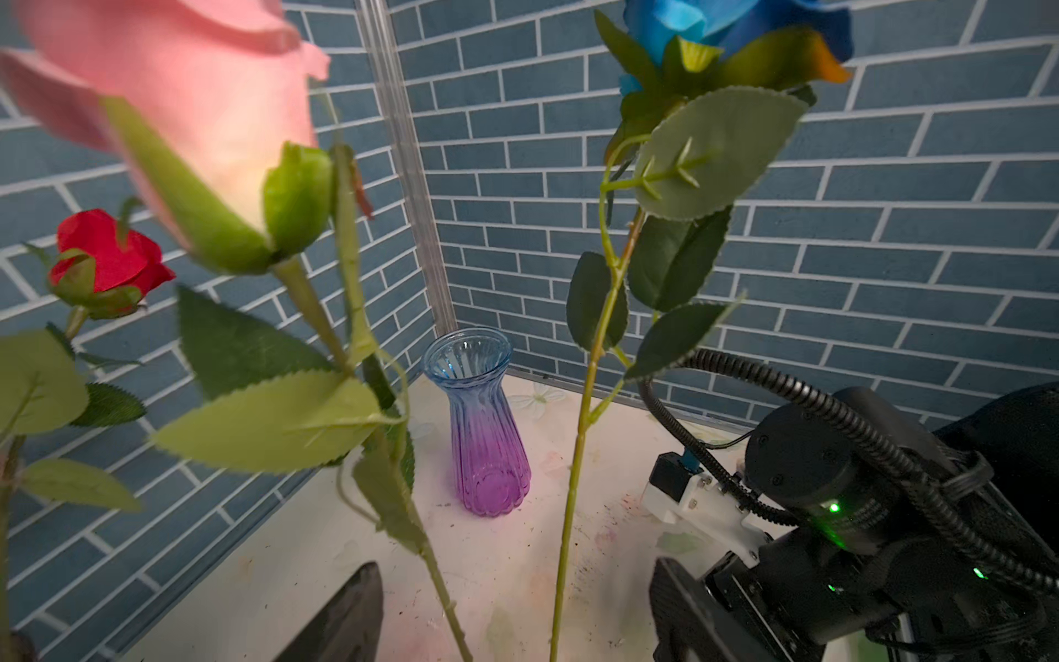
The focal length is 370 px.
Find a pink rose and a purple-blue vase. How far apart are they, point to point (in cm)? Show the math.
Pink rose: at (188, 97), depth ~ 7.5 cm
Purple-blue vase: at (487, 436), depth ~ 43.7 cm
Difference in the image plane ~ 14.3 cm
Depth difference = 43.7 - 7.5 = 36.2 cm
Straight-line distance = sqrt(difference in the image plane**2 + depth difference**2) = sqrt(14.3**2 + 36.2**2) = 38.9 cm
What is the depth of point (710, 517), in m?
0.29
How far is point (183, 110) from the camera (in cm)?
7.5
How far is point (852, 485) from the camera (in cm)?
17.3
